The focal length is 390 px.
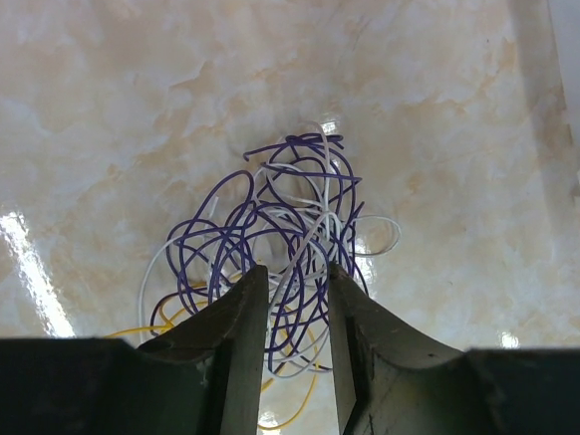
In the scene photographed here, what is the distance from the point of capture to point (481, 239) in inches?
11.48

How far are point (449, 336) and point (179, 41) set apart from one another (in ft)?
0.916

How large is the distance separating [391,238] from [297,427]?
0.153 metres

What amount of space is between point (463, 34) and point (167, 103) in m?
0.200

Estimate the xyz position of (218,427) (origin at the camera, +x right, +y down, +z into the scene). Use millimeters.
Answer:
(-12, 34, 62)

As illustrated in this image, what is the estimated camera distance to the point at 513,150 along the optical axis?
0.286 meters

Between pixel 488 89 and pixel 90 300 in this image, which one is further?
pixel 488 89

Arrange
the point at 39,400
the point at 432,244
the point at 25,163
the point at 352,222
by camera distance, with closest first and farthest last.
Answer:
the point at 39,400, the point at 25,163, the point at 352,222, the point at 432,244

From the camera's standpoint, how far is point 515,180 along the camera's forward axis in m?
0.291

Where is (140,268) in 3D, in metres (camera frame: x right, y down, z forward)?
(-0.090, 0.031, 0.234)

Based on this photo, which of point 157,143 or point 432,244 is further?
point 432,244

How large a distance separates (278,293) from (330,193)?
7.2cm

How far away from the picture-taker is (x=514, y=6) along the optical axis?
26.8 centimetres

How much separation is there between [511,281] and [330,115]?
7.81 inches

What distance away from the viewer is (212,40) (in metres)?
0.224

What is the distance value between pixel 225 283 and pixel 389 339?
178mm

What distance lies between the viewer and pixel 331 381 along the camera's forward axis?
0.280 meters

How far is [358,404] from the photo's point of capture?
66 millimetres

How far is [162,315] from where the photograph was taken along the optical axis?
0.242 metres

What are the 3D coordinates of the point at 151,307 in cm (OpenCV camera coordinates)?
(-8.5, 5.5, 23.9)

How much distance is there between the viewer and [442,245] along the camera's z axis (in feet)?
0.931

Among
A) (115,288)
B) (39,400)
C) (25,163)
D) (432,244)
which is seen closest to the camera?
(39,400)

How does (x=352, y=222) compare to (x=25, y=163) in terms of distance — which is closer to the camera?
(x=25, y=163)
